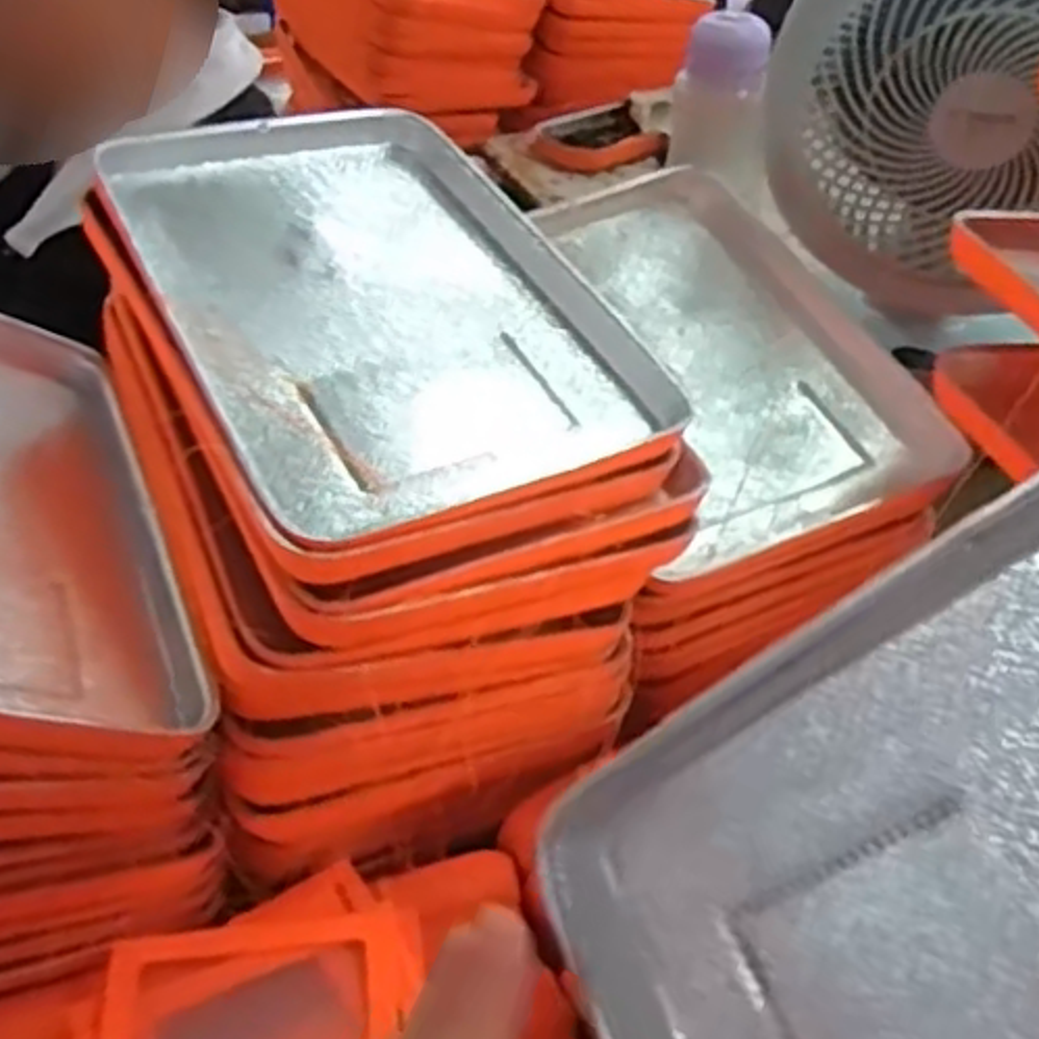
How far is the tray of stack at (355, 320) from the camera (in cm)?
52.2
